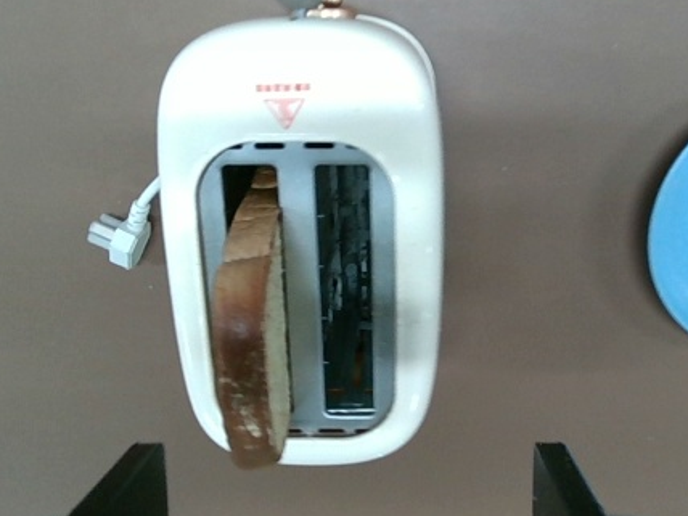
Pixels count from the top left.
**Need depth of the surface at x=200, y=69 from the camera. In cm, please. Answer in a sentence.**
The surface at x=200, y=69 lies at roughly 26.3 cm from the camera.

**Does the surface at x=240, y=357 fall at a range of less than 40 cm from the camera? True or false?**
true

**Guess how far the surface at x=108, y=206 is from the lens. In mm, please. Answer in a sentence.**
The camera sees the surface at x=108, y=206 at a depth of 461 mm.

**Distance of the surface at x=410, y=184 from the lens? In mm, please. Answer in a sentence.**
The depth of the surface at x=410, y=184 is 274 mm.

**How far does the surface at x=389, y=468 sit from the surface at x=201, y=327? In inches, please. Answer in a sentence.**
Taking depth into account, the surface at x=201, y=327 and the surface at x=389, y=468 are 11.0 in apart.

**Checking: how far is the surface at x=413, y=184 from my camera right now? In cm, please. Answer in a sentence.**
The z-distance from the camera to the surface at x=413, y=184 is 27.4 cm.

